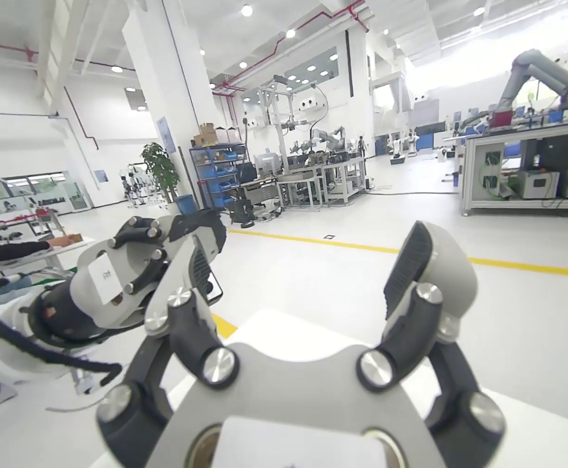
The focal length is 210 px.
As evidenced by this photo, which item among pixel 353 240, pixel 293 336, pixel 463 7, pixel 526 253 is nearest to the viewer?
pixel 293 336

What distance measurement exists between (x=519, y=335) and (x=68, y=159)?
8962mm

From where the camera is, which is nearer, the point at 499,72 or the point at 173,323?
the point at 173,323

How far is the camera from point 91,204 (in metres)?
6.380

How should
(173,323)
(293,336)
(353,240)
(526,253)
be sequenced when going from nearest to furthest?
(173,323), (293,336), (526,253), (353,240)

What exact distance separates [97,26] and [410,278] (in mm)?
7880

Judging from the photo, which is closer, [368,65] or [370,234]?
[370,234]

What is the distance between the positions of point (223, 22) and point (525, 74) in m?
6.188

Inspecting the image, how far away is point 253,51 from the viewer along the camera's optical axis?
5.705 m

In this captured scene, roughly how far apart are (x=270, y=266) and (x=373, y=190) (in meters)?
3.374

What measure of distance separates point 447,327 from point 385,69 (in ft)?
26.929

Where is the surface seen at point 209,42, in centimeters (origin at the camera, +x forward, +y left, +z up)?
(537.2, 197.3, 516.0)

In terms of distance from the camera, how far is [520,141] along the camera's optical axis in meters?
2.153

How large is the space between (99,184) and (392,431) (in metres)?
8.445

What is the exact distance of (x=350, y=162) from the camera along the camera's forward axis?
382.6 cm

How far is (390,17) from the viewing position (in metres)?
4.165

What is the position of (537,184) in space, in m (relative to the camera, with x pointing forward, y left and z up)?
(1.965, -2.710, 0.526)

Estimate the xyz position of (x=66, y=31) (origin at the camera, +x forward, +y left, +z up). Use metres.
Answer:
(4.452, 4.639, 4.354)

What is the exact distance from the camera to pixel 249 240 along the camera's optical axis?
10.339ft

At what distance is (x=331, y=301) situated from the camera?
1.610 metres

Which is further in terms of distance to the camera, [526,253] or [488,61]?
[488,61]

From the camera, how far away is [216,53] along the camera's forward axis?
5671 mm

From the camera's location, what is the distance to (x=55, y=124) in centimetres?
570.2
